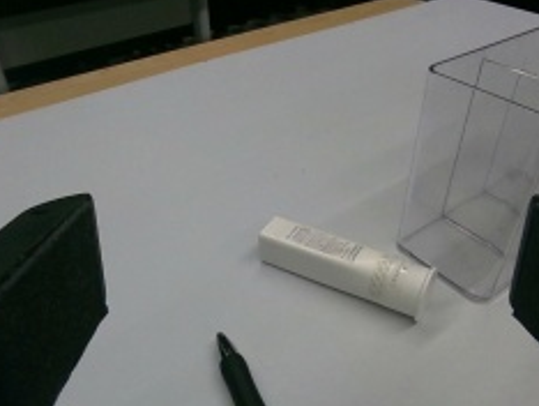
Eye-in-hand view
To get to the organiser at (530, 158), what vertical direction in the photo does the tube need to move in?
Up
quick one: does the organiser at (530, 158) move right or left to get to the tube?
Left
Is the tube wider than 50 mm across? Reply YES or NO.
NO
